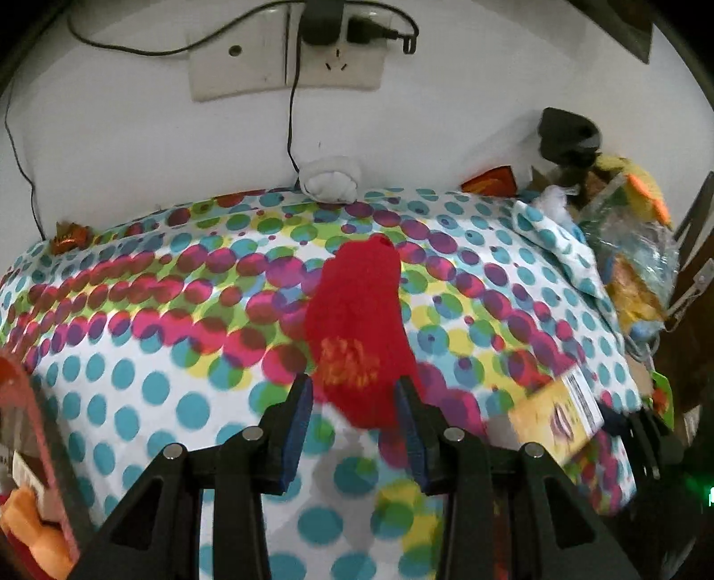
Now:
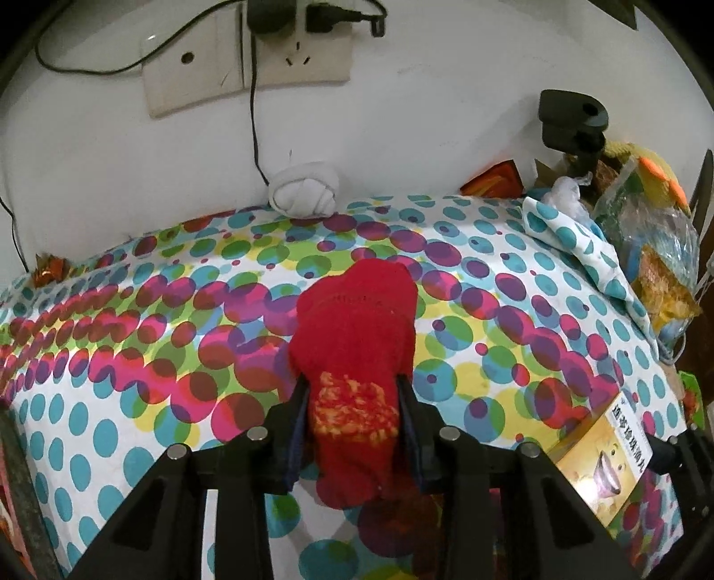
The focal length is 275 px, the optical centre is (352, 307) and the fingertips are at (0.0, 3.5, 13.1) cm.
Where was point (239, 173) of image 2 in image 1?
[272, 158]
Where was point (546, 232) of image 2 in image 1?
[531, 231]
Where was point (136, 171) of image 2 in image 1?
[174, 148]
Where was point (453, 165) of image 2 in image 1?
[456, 165]
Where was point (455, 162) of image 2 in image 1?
[459, 163]
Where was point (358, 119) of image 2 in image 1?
[381, 122]
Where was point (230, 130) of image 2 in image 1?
[269, 120]
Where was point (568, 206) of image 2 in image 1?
[553, 211]
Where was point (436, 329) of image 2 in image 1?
[435, 302]
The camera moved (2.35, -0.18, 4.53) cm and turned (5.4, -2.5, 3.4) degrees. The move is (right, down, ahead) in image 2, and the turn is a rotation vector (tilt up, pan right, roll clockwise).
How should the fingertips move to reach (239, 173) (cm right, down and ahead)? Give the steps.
In image 1: (272, 158)
Lens distortion: too large to triangulate
Depth ≈ 21.0 cm
Right of the camera ≈ -10.1 cm
Down from the camera ≈ -12.1 cm
Offset = (right, down, depth) - fingertips = (-10.1, -12.1, 21.0) - (0.0, 3.5, 13.1) = (-10.1, -15.6, 7.9) cm
Between the fingers? no
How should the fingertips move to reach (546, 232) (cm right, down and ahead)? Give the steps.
In image 1: (531, 231)
Lens distortion: too large to triangulate
Depth ≈ 21.0 cm
Right of the camera ≈ 18.7 cm
Down from the camera ≈ -7.3 cm
Offset = (right, down, depth) - fingertips = (18.7, -7.3, 21.0) - (0.0, 3.5, 13.1) = (18.7, -10.8, 7.9) cm
Between the fingers? no
